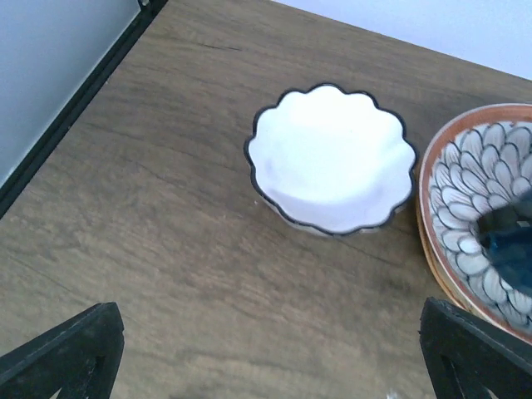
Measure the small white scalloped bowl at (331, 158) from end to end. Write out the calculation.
Actual size: about 13.4 cm
Endpoints: (251, 178), (405, 141)
Size in the image = sqrt((405 - 251)^2 + (178 - 141)^2) = 158 px
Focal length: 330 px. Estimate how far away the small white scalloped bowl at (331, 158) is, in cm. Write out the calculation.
Depth = focal length * actual size / size in the image = 330 * 13.4 / 158 = 28.0 cm
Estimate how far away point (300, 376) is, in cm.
24.2
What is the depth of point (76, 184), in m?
0.30
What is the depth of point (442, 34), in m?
0.36
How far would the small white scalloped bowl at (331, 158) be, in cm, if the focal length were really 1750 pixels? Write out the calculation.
Depth = focal length * actual size / size in the image = 1750 * 13.4 / 158 = 148.4 cm
